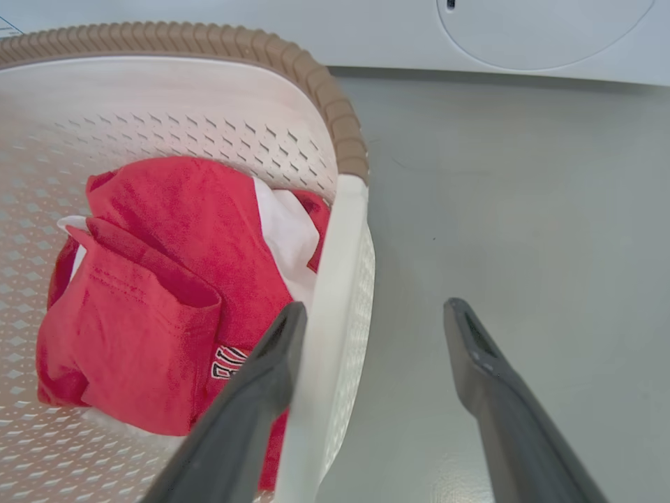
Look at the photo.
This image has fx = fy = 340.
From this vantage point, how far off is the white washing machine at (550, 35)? Approximately 7.3 inches.
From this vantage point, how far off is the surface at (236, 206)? Approximately 8.1 inches.
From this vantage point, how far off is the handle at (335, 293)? Approximately 3.6 inches.
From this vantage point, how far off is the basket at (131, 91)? Approximately 7.1 inches.
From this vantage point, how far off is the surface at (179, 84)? Approximately 6.4 inches.
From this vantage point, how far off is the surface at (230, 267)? Approximately 7.8 inches.
